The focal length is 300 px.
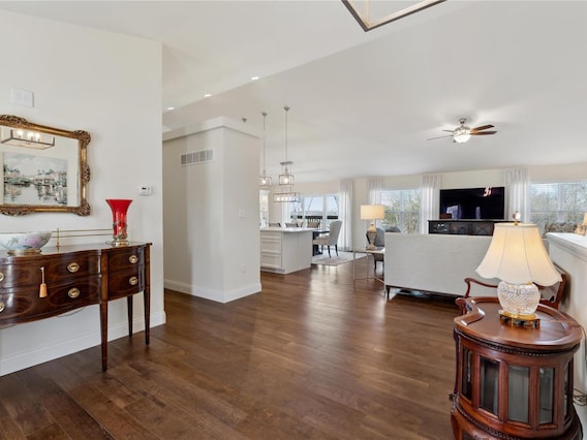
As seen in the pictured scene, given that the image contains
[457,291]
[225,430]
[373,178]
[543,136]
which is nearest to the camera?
[225,430]

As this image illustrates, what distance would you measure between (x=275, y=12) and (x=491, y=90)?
3.36m

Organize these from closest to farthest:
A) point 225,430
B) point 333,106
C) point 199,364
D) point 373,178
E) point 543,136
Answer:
point 225,430 → point 199,364 → point 333,106 → point 543,136 → point 373,178

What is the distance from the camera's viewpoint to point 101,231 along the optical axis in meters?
2.64

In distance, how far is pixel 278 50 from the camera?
11.2 feet

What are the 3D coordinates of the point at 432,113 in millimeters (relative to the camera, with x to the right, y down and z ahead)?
(2363, -1826, 5183)

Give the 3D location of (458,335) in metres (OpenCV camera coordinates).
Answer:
(0.80, 0.56, 1.48)

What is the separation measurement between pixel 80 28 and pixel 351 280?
4.89m

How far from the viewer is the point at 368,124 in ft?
19.3

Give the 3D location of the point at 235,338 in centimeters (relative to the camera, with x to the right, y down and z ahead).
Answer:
(-56, 112, 278)

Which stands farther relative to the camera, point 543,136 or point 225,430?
point 543,136

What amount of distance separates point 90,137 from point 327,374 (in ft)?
9.15

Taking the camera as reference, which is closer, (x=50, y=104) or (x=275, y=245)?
(x=50, y=104)

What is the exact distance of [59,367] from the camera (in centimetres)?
221

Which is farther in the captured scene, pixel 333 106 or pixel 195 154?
pixel 333 106

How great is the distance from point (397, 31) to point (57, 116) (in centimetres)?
343

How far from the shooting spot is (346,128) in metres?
6.15

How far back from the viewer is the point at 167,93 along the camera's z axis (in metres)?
4.58

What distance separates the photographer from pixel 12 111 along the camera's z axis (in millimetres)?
2155

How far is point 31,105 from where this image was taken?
2247mm

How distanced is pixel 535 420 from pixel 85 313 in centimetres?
307

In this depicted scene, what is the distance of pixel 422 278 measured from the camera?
13.1 feet

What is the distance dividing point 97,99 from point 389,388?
335 centimetres
